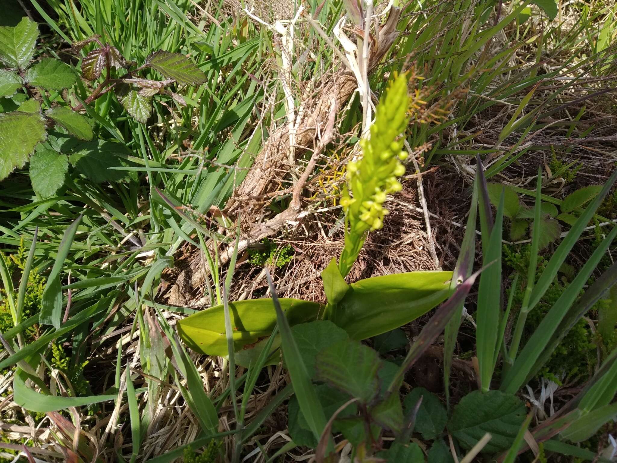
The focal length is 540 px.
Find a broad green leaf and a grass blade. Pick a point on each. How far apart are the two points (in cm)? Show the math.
Broad green leaf: pixel (242, 323), depth ≈ 33.8 cm
Grass blade: pixel (299, 371), depth ≈ 27.0 cm
Offset in the image plane ≈ 3.8 cm
Depth offset = 33.8 − 27.0 = 6.8 cm
Straight-line distance = √(offset in the image plane² + depth offset²) = √(3.8² + 6.8²) = 7.8 cm
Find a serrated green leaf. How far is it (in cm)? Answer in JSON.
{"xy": [487, 420], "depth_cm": 31.6}
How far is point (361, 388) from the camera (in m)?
0.276
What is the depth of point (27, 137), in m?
0.353
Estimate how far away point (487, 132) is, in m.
0.492
